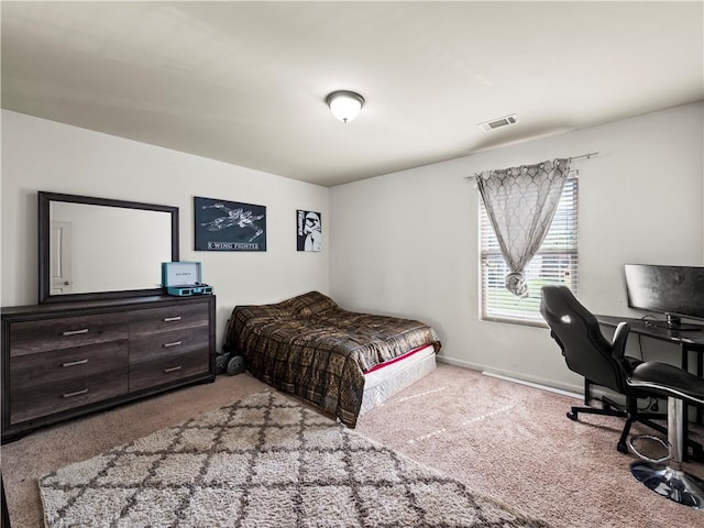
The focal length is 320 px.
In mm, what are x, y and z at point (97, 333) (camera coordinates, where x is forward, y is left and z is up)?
(2492, 1983, -544)

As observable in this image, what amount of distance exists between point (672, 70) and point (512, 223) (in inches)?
60.8

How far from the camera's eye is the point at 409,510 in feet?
5.15

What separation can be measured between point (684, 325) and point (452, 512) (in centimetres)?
226

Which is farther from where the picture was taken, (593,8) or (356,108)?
(356,108)

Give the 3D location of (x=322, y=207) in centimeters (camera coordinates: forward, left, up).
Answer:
(503, 46, 89)

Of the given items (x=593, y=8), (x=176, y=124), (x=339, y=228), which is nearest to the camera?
(x=593, y=8)

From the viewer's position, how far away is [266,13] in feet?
5.05

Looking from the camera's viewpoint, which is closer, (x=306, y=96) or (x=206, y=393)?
(x=306, y=96)

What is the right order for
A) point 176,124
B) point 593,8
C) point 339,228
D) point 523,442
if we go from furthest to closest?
point 339,228
point 176,124
point 523,442
point 593,8

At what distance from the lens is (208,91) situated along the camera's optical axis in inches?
88.5

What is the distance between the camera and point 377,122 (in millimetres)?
2748

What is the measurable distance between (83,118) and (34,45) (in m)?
1.00

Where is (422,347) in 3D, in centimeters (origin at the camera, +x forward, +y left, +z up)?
(344, -76, -89)

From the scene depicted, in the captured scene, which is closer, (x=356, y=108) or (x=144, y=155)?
(x=356, y=108)

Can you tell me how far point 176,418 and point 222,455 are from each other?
747 millimetres

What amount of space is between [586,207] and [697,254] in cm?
81

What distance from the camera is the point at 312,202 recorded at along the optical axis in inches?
192

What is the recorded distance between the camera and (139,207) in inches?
123

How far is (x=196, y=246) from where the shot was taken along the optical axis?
3564mm

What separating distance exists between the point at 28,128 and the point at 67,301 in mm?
1431

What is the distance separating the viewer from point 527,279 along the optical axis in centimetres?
324

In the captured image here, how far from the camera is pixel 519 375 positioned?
10.8 feet
